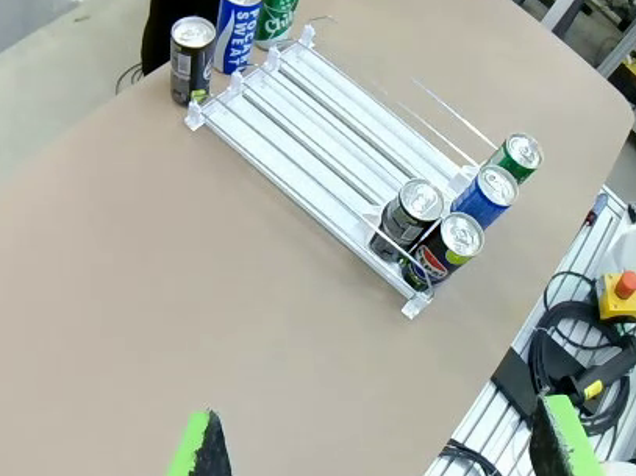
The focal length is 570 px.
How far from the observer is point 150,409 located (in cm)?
55.0

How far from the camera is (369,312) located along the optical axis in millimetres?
658

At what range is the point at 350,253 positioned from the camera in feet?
2.255

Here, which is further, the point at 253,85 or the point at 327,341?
the point at 253,85

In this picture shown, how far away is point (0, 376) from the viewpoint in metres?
0.523

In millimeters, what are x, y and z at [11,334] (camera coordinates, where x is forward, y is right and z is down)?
(544, -331, 102)

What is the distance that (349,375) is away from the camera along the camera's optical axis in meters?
0.619

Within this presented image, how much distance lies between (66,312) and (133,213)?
142mm

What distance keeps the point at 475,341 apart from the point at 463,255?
0.157m

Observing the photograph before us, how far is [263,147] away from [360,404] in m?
0.340

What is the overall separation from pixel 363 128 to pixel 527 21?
0.509 meters

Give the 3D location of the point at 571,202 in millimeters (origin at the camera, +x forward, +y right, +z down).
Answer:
(824, 394, -58)

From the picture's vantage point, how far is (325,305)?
65.0 cm

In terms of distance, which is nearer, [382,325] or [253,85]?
[382,325]

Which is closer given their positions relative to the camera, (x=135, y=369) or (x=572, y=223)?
(x=135, y=369)

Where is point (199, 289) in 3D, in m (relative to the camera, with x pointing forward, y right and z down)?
(0.621, -0.133, 0.057)

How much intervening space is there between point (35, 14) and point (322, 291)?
6.008 ft

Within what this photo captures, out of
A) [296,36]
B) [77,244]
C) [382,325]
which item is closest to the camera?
[77,244]

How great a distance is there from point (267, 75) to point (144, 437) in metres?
0.502

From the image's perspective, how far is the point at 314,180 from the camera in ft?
2.339

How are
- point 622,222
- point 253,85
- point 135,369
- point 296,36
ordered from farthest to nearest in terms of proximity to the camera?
point 622,222 > point 296,36 > point 253,85 > point 135,369

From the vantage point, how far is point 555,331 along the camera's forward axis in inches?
34.95

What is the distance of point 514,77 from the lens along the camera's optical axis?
921mm
